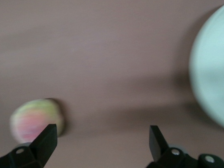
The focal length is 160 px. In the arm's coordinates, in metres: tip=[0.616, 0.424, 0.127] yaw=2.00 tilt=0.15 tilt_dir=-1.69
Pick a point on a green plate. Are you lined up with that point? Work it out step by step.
Green plate: pixel (223, 66)
Spot straight below the gripper: (117, 100)
Offset right in the picture ≈ 0.182 m
Offset up in the picture ≈ 0.060 m
Picture right, in the arm's axes = (cos(yaw), sin(yaw)) = (cos(2.00), sin(2.00)) = (-0.416, 0.909)
Picture up, in the arm's axes = (-sin(yaw), cos(yaw)) = (-0.909, -0.416)
Move = offset right · picture right + offset up · picture up = 0.182 · (-0.416, 0.909) + 0.060 · (-0.909, -0.416) = (-0.130, 0.140) m
New position = tip + move = (0.616, 0.424) + (-0.130, 0.140) = (0.486, 0.564) m
Distance to move = √((-0.130)² + 0.140²) = 0.191 m
Lined up (within 0.02 m)? 0.191 ≥ 0.02, so no
